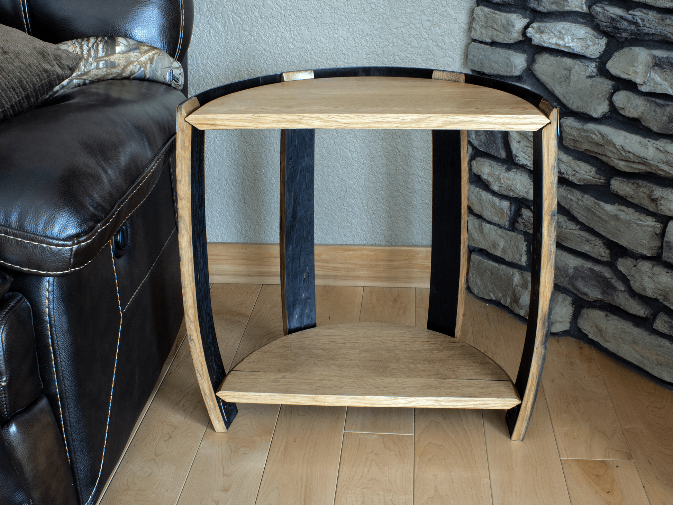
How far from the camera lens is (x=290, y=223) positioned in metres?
1.08

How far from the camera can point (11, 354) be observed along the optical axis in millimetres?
622

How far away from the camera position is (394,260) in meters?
1.49

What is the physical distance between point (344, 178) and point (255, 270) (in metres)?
0.35

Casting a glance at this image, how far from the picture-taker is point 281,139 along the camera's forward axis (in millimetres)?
1051

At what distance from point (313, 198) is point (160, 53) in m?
0.38

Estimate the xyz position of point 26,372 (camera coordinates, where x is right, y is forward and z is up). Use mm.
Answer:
(-353, 648, -136)

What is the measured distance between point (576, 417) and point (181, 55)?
99cm

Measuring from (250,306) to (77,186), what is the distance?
814mm

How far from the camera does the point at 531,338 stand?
0.88 meters

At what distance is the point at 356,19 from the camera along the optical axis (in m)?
1.28

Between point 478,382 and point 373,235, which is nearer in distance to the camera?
point 478,382

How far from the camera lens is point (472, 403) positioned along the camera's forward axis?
909 millimetres

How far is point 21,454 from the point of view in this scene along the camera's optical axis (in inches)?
25.6

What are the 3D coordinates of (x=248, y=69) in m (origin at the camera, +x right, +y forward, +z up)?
(-0.21, 1.35, 0.43)

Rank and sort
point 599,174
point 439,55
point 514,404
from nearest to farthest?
point 514,404 < point 599,174 < point 439,55

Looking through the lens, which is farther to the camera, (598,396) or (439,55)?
(439,55)

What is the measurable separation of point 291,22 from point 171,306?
702 millimetres

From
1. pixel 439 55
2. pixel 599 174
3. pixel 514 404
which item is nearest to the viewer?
pixel 514 404

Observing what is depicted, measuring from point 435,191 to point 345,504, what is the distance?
0.57 m

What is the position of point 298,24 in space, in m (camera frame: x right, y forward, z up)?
(-0.09, 1.30, 0.52)

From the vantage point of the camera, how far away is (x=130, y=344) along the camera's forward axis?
86 cm

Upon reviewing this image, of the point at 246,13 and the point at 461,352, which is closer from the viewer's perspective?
the point at 461,352
